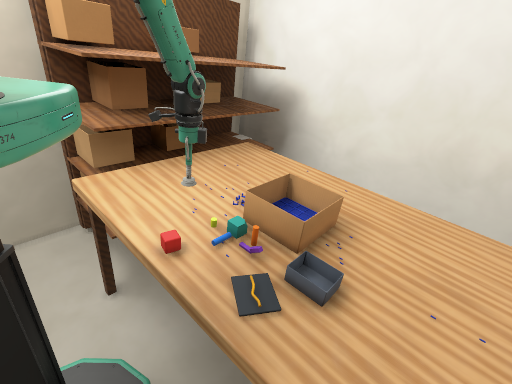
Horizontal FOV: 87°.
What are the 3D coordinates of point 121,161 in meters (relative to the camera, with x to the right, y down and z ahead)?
(-0.859, -0.195, 1.712)

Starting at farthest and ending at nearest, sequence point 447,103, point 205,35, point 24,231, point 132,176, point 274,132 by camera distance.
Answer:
point 274,132
point 205,35
point 24,231
point 447,103
point 132,176

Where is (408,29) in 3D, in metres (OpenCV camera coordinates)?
(0.989, -1.053, 1.738)

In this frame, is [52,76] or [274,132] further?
[274,132]

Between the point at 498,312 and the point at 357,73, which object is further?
the point at 357,73

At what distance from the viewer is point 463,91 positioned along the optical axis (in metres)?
1.640

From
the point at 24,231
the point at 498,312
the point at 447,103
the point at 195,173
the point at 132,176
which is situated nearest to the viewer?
the point at 498,312

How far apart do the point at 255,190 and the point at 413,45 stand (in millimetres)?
1538

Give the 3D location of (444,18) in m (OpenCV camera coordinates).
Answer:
(1.130, -1.040, 1.606)

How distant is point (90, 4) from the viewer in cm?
131.5

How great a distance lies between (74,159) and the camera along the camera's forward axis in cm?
172.4

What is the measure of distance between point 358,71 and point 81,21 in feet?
5.804

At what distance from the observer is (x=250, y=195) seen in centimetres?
104.3

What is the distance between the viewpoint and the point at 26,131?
0.376 m

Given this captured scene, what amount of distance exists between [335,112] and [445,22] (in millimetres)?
854

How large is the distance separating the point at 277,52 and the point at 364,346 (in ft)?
7.898

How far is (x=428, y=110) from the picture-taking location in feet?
5.859

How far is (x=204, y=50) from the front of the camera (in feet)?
7.047

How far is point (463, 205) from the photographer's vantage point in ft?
5.909

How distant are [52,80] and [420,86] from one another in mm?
2265

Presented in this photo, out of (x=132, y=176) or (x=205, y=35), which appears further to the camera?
(x=205, y=35)

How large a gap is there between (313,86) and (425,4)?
2.887 ft

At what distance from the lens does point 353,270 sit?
922 mm
